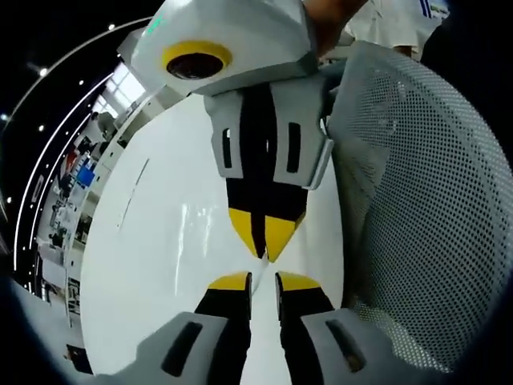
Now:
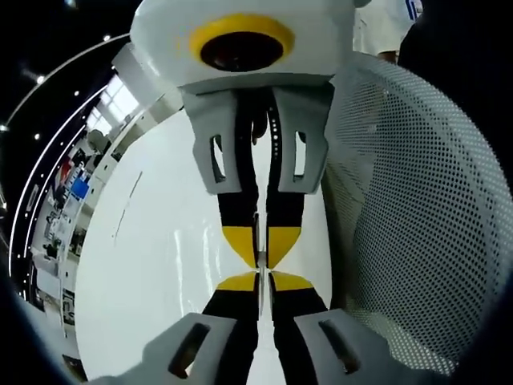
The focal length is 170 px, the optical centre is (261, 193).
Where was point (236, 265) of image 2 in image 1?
[241, 253]
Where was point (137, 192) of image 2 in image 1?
[142, 179]
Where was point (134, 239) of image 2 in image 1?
[138, 227]
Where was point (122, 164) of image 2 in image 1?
[127, 151]
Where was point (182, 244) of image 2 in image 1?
[187, 232]
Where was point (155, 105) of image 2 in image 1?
[161, 92]
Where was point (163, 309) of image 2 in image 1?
[166, 298]
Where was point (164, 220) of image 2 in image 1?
[169, 208]
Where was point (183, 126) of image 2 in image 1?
[191, 113]
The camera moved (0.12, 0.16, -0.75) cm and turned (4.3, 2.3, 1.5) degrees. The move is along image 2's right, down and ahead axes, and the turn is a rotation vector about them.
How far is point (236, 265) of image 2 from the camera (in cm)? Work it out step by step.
Match in image 1: (241, 253)
Lens distortion: too large to triangulate
Depth ≈ 20.8 cm
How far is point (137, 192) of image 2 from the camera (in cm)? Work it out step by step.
Match in image 1: (142, 179)
Lens distortion: too large to triangulate
Depth ≈ 44.4 cm
